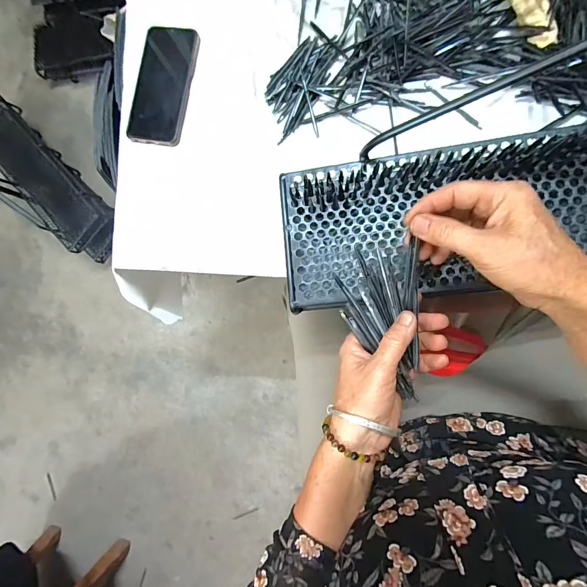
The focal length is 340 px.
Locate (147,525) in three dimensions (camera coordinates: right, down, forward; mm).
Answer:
(-460, 735, 1084)

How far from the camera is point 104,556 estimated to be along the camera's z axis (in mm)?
1052

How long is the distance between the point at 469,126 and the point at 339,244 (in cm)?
23.5

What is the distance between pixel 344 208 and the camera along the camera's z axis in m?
0.349

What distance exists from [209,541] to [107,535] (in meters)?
0.336

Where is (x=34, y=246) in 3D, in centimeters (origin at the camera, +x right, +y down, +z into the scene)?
(-96.3, -17.3, 128.1)

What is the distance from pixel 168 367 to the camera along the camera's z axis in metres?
1.119

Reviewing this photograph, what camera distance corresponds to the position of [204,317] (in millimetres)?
1121

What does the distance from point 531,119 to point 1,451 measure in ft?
5.224

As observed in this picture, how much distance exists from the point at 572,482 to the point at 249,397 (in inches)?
36.01

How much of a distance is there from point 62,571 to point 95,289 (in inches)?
34.80

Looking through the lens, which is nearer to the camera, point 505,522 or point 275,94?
point 505,522

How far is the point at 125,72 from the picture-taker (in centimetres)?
49.4

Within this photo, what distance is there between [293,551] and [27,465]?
1.282 meters

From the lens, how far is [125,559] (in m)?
1.099

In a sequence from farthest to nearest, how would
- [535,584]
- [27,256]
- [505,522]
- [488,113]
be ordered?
[27,256]
[488,113]
[505,522]
[535,584]

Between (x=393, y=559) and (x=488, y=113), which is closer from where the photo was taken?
(x=393, y=559)

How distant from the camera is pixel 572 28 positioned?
379 mm

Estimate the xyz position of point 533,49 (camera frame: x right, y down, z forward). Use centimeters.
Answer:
(27.1, -27.5, 39.0)

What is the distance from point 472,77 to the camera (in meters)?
0.417

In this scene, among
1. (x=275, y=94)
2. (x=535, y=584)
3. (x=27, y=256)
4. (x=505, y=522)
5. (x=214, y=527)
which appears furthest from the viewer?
(x=27, y=256)

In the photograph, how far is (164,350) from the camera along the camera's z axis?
3.729ft
